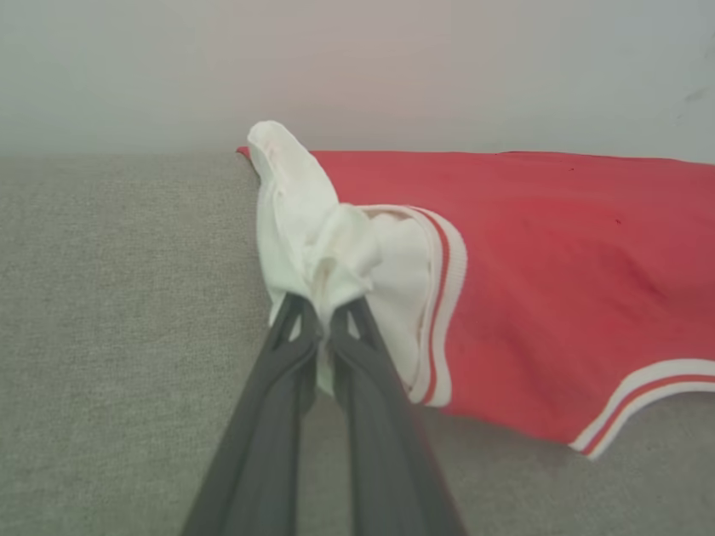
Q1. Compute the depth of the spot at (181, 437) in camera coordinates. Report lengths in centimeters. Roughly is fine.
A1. 17 cm

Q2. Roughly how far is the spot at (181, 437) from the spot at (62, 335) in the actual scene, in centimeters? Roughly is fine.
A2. 8 cm

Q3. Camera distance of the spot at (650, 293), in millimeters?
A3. 241 mm

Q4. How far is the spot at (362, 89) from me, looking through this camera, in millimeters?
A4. 512 mm

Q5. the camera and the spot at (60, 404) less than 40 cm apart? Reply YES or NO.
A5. YES

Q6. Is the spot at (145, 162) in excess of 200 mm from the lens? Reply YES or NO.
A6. YES

